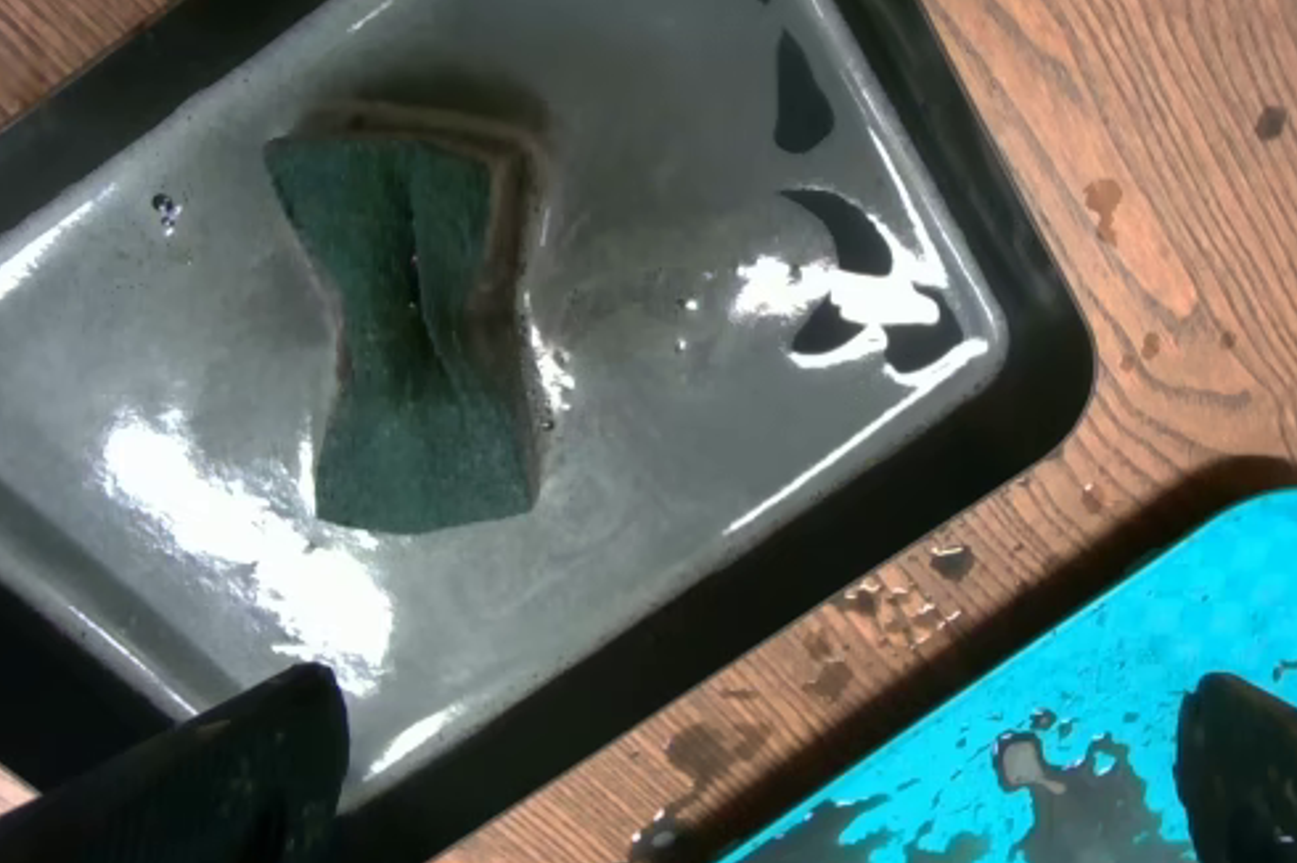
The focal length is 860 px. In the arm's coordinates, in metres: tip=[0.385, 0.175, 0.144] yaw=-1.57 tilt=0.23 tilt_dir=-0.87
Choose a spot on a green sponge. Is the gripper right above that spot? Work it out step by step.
Green sponge: pixel (398, 202)
Spot straight below the gripper: (665, 370)
Gap right in the image ≈ -0.057 m
Gap up in the image ≈ 0.047 m
Image right, in the arm's axes = (cos(yaw), sin(yaw)) = (cos(-1.57), sin(-1.57)) = (0.001, -1.000)
Image up, in the arm's axes = (-sin(yaw), cos(yaw)) = (1.000, 0.001)
Move = gap right × image right + gap up × image up = -0.057 × (0.001, -1.000) + 0.047 × (1.000, 0.001) = (0.047, 0.057) m
Goal = tip + move = (0.385, 0.175) + (0.047, 0.057) = (0.432, 0.232) m
Length of the move = √(0.047² + 0.057²) = 0.074 m
Lined up (within 0.02 m)? 0.074 ≥ 0.02, so no
